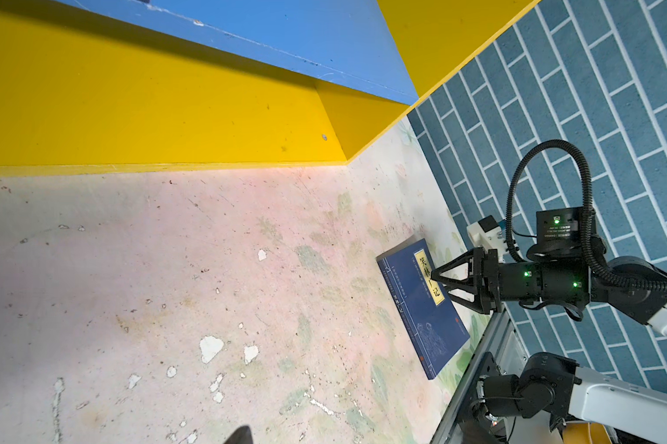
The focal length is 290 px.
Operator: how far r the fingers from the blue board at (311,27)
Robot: 27.7cm
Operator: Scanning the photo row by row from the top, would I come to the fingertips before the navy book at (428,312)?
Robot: no
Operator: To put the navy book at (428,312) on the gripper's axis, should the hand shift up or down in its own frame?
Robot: down
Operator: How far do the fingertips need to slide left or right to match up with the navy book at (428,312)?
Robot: 11.9cm right
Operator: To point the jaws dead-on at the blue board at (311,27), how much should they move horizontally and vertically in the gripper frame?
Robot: 3.3cm left / 14.4cm up
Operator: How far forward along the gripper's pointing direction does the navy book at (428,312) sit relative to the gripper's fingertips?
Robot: 33.1cm
